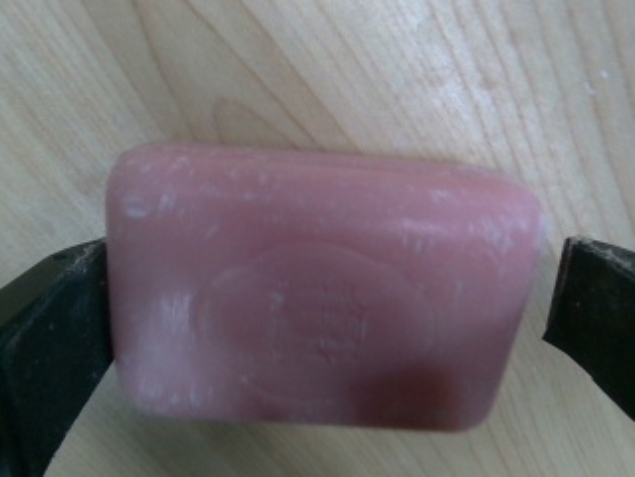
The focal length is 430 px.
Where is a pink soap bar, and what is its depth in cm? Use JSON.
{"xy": [320, 273], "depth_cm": 6.7}
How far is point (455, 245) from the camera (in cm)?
6.6
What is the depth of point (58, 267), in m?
0.07
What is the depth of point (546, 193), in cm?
9.9
